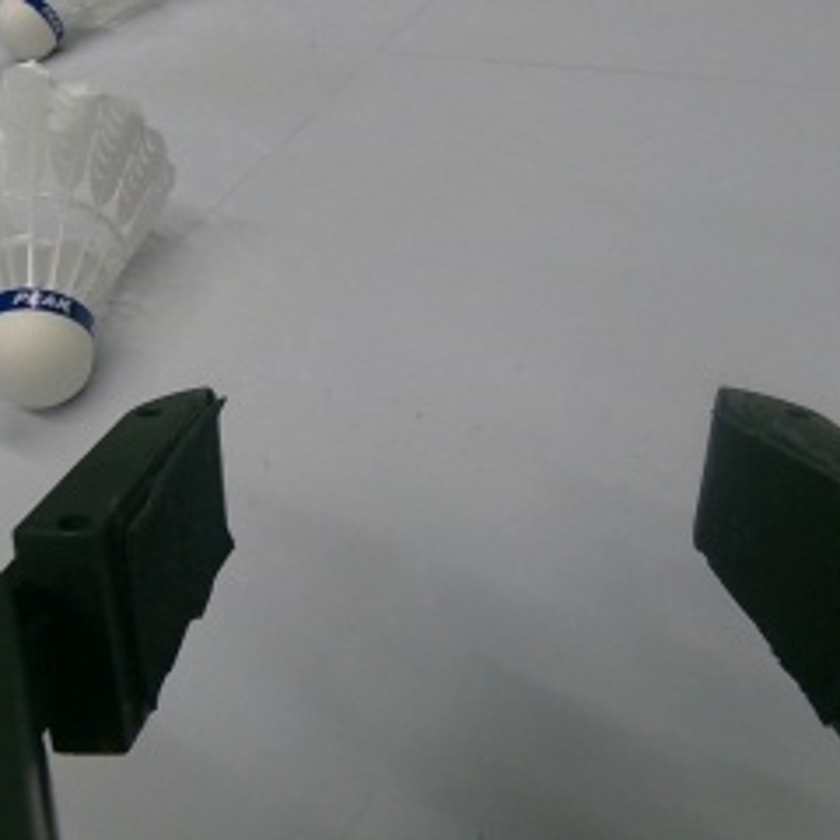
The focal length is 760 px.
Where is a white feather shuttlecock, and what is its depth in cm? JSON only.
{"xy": [54, 173], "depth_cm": 18.4}
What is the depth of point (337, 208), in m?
0.231
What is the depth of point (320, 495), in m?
0.159
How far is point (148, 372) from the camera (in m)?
0.191
